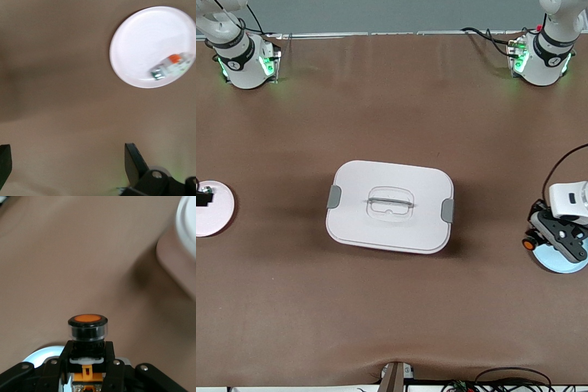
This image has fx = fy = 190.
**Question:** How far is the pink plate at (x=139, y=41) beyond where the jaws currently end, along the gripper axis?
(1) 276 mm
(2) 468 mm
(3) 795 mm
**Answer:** (1)

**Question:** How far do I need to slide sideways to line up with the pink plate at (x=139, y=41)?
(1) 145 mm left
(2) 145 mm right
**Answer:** (2)

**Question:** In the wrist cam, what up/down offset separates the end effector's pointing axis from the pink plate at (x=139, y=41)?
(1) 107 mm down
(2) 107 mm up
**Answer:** (2)

